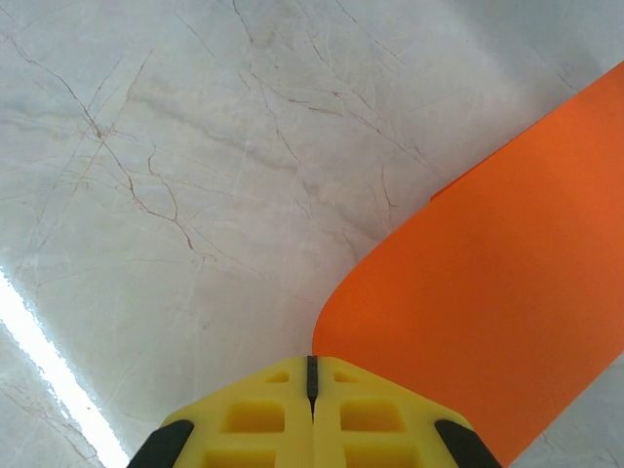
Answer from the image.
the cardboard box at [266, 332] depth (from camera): no cardboard box visible
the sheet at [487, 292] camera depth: 12.7 cm
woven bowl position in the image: not found
